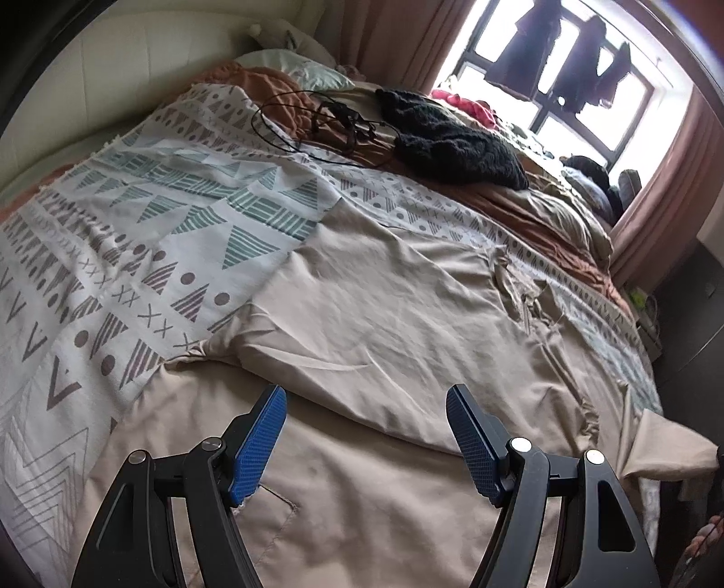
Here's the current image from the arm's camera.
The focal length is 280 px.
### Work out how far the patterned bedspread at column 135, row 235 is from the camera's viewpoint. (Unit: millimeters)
237

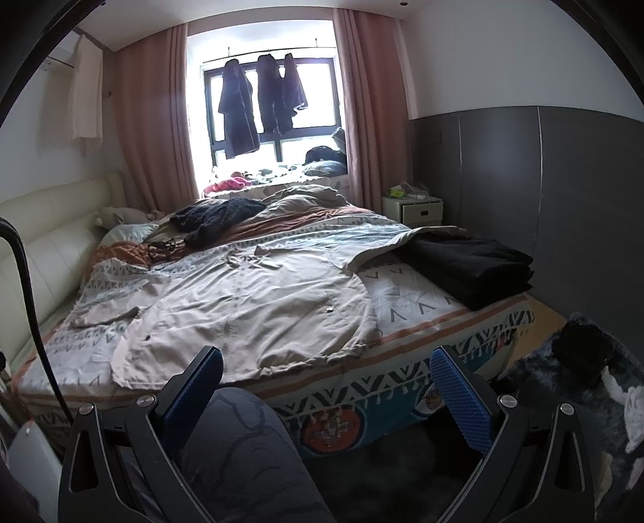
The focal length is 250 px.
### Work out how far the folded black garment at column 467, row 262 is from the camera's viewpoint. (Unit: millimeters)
524

